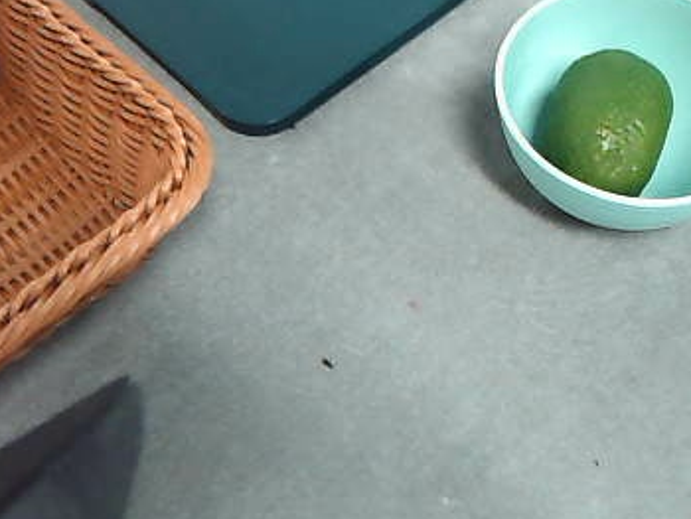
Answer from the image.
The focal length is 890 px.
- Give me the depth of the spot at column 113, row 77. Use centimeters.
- roughly 36.8 centimeters
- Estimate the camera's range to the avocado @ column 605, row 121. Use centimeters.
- roughly 36.4 centimeters
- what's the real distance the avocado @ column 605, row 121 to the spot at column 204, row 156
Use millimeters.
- roughly 164 millimeters
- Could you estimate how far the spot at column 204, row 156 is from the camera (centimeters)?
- roughly 34.7 centimeters
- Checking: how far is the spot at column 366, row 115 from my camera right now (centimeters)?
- roughly 43.0 centimeters
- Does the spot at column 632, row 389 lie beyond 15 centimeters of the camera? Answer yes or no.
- yes
